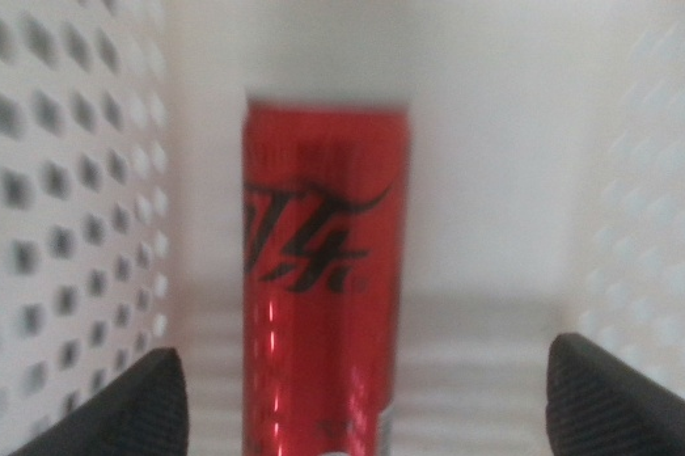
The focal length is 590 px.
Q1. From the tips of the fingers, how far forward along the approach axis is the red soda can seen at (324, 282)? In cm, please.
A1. 4.9 cm from the fingertips.

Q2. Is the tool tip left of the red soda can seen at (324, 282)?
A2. Nope.

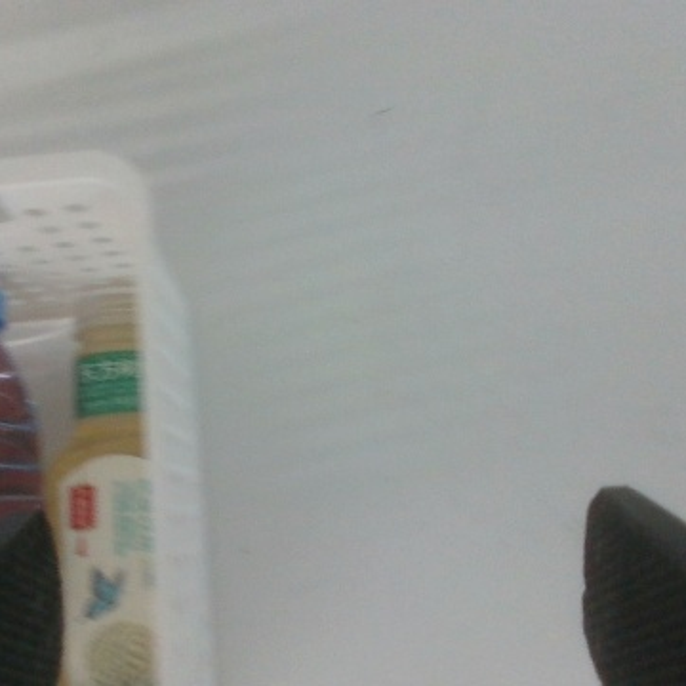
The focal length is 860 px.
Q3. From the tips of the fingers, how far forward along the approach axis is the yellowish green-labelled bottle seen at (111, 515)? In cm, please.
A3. 21.1 cm from the fingertips.

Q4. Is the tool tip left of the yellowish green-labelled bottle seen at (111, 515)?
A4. Nope.

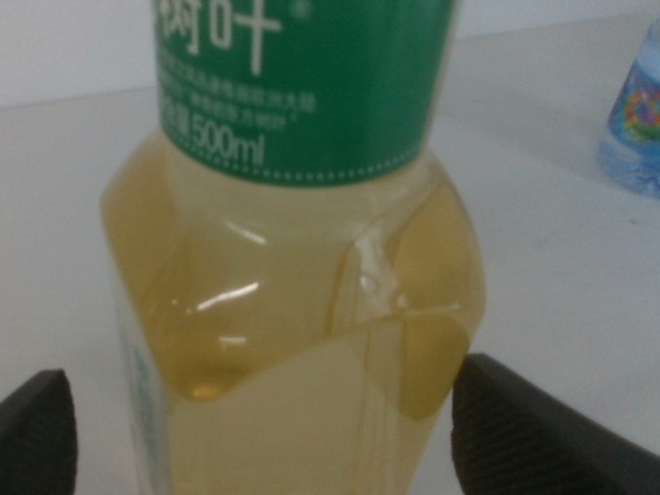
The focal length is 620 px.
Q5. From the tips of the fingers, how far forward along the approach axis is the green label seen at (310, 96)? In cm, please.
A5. 31.8 cm from the fingertips.

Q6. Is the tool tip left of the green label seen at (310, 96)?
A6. Yep.

